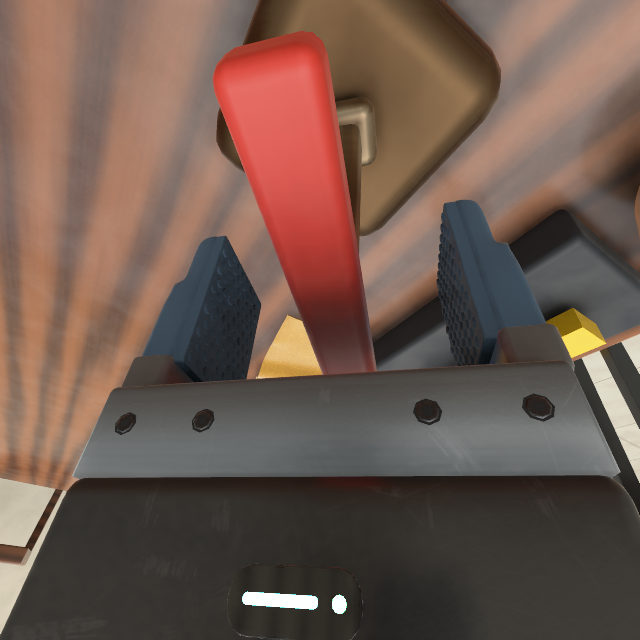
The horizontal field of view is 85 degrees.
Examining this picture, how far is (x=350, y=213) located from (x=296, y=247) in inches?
0.59

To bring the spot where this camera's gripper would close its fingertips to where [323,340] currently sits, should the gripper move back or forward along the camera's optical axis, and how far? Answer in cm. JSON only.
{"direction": "back", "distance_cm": 1.9}

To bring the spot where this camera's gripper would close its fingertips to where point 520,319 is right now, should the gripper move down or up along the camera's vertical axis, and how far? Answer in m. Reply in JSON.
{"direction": "down", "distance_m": 0.022}

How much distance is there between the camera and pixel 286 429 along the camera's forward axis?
0.064m

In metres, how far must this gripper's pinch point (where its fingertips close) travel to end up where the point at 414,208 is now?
0.151

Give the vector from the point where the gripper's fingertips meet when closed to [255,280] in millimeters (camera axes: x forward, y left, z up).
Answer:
(196, 67, 15)

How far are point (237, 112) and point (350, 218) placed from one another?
1.25 inches

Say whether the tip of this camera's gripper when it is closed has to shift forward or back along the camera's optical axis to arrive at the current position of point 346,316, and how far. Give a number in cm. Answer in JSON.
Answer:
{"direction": "back", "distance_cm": 2.9}

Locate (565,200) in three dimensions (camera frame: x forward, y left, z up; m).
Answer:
(0.238, -0.169, 0.082)

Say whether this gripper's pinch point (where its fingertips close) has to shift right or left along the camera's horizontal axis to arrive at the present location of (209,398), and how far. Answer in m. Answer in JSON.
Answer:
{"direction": "left", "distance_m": 0.030}

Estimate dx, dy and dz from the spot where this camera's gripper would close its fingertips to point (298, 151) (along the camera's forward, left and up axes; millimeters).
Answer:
(-64, 11, 10)

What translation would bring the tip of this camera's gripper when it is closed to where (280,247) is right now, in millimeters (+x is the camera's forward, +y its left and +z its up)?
(-46, 16, -4)

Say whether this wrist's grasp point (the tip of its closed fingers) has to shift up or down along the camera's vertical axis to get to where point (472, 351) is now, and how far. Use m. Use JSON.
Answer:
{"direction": "down", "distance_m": 0.030}

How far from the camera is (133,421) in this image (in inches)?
2.85

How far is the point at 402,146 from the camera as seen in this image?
17.9cm

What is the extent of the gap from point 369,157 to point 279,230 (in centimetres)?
11.4

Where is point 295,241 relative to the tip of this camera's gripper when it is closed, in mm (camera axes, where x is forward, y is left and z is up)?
(-48, 12, -3)

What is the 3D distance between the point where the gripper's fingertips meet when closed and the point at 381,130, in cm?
8.9

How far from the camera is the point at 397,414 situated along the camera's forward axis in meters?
0.062

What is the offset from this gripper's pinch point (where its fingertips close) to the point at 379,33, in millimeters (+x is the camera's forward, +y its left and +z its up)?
(16, -18, 98)
